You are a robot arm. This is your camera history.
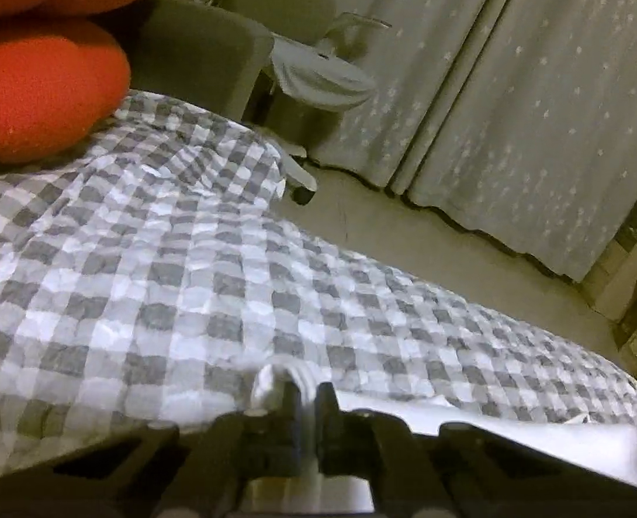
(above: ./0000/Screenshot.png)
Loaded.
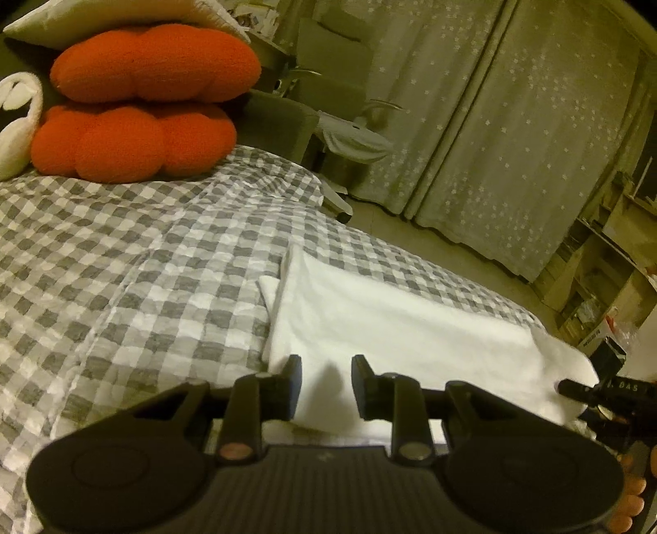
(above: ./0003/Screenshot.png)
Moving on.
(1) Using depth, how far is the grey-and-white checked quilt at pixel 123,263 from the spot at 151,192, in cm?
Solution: Roughly 14.6 cm.
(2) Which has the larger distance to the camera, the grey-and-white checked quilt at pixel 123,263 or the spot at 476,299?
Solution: The spot at 476,299, by depth.
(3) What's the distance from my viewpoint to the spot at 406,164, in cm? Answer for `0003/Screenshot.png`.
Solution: Estimated at 169.0 cm.
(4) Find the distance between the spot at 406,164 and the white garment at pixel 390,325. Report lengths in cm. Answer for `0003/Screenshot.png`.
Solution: About 169.5 cm.
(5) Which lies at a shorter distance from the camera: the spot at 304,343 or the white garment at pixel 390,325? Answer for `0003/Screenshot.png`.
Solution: The spot at 304,343.
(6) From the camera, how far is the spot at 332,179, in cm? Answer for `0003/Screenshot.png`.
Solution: 172.1 cm.
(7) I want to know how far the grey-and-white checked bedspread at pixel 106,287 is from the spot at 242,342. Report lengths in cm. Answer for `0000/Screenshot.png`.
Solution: I'd say 6.9 cm.
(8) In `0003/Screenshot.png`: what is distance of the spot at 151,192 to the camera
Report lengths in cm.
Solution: Depth: 32.5 cm.
